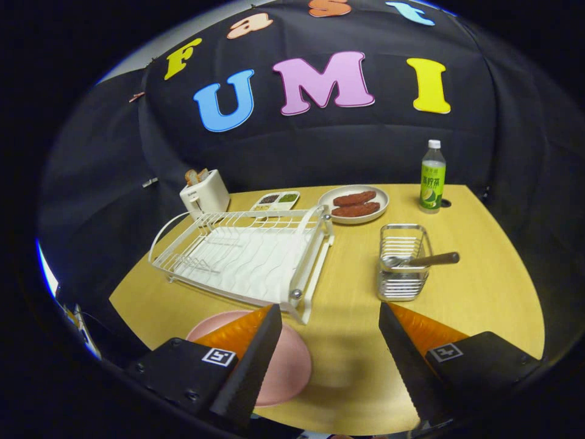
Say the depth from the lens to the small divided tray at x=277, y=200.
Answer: about 687 mm
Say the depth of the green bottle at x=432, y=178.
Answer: about 367 mm
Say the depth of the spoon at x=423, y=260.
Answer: about 206 mm
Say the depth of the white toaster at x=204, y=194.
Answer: about 628 mm
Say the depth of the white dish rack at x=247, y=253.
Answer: about 476 mm
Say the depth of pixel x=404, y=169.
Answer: about 649 mm
